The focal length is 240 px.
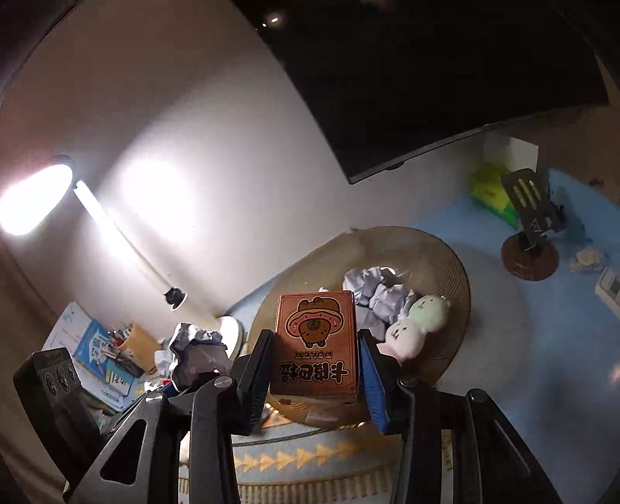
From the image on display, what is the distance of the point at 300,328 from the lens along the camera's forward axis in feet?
0.39

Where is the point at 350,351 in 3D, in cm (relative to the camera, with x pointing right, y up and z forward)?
(1.8, -3.7, 11.0)

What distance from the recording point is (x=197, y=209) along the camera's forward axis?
1.202 feet

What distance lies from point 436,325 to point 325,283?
7.37 inches

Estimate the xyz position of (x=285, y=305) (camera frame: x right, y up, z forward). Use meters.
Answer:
(-0.014, -0.016, 0.127)

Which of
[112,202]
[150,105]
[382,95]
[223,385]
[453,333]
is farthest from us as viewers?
[112,202]

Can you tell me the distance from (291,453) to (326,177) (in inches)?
15.34

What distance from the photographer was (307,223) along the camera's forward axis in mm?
403

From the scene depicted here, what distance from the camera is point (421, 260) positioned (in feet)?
0.89

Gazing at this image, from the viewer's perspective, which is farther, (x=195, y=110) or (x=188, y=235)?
(x=188, y=235)

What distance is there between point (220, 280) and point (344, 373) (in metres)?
0.40

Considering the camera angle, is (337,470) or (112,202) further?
(112,202)

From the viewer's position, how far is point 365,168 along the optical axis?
0.25 m

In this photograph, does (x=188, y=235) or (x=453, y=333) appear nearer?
(x=453, y=333)

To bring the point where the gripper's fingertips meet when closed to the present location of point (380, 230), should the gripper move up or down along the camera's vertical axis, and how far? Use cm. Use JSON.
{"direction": "up", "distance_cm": 9.8}

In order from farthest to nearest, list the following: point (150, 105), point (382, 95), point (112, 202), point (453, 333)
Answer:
1. point (112, 202)
2. point (150, 105)
3. point (382, 95)
4. point (453, 333)

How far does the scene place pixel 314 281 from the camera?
0.36 m

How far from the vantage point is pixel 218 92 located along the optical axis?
25.9cm

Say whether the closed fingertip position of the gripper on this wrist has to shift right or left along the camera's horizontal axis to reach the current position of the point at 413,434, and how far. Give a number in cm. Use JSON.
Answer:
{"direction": "right", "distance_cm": 2.7}

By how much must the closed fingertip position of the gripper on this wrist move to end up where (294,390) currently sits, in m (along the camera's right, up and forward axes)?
(-0.010, -0.018, -0.026)

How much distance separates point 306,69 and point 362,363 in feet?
0.87

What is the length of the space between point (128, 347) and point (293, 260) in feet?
1.52

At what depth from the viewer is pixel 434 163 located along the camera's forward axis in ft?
1.14

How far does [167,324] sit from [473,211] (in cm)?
72.1

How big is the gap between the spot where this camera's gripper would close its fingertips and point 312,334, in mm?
14

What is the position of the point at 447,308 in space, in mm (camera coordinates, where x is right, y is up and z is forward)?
(136, -34, 212)

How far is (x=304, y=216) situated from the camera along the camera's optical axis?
39.5cm
